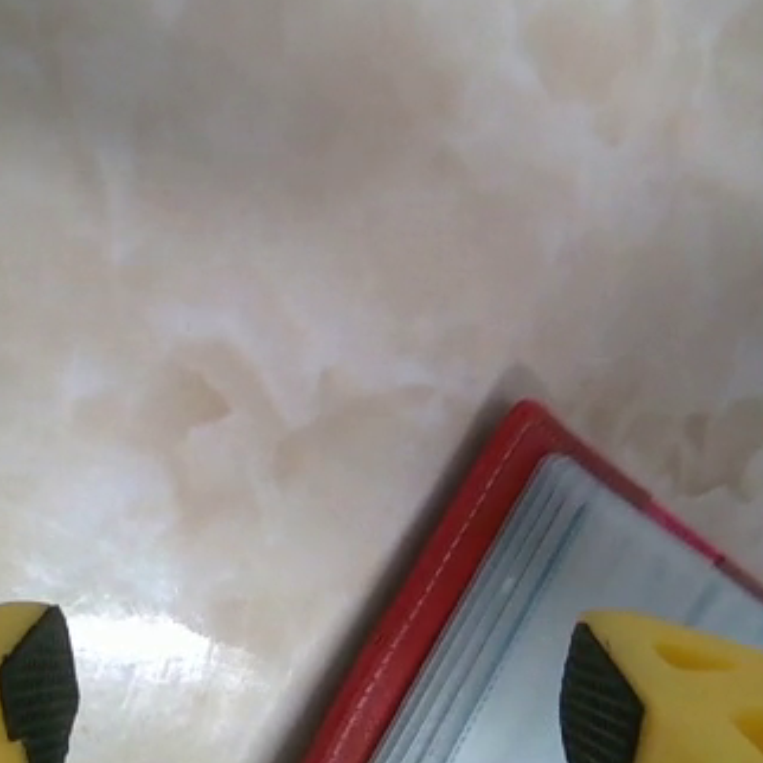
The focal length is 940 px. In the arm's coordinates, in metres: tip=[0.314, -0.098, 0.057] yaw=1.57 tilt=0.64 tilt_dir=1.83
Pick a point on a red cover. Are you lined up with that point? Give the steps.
Red cover: at (527, 434)
Going straight down, the gripper lands at: (114, 470)
Gap right in the picture ≈ 0.076 m
Gap up in the picture ≈ -0.011 m (as if seen from straight overhead; perspective puts the point's pixel above the landing spot)
Picture right, in the arm's axes = (cos(yaw), sin(yaw)) = (cos(1.57), sin(1.57)) = (0.001, 1.000)
Picture up, in the arm's axes = (-sin(yaw), cos(yaw)) = (-1.000, 0.001)
Move = gap right · picture right + gap up · picture up = 0.076 · (0.001, 1.000) + (-0.011) · (-1.000, 0.001) = (0.011, 0.076) m
Target = tip + move = (0.314, -0.098) + (0.011, 0.076) = (0.325, -0.022) m
Length of the move = √(0.011² + 0.076²) = 0.077 m
Lined up (within 0.02 m)? 0.077 ≥ 0.02, so no
